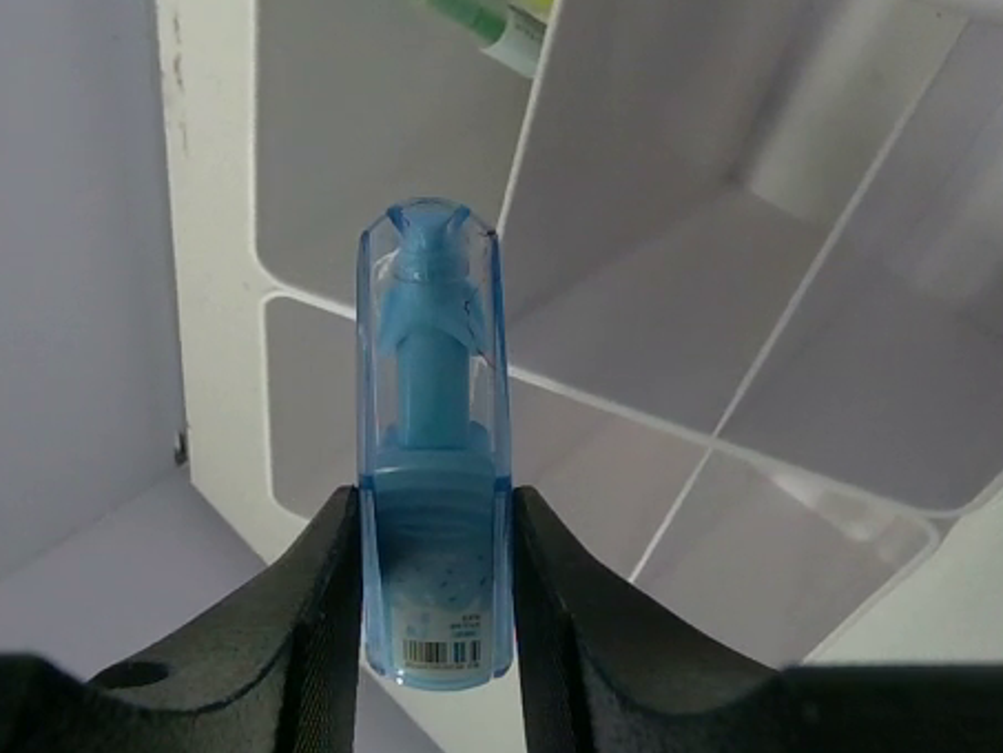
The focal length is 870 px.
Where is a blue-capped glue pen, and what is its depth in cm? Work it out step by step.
Position in the image: (437, 486)
Edges: (359, 446), (507, 444)
Span in pixels = √((507 - 359)² + (446 - 444)²) = 148 px
Real span ≈ 2.2 cm
Depth = focal length · real span / span in pixels = 870 · 2.2 / 148 = 12.9 cm
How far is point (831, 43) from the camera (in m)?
0.211
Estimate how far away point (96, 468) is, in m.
0.708
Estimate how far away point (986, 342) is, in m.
0.217
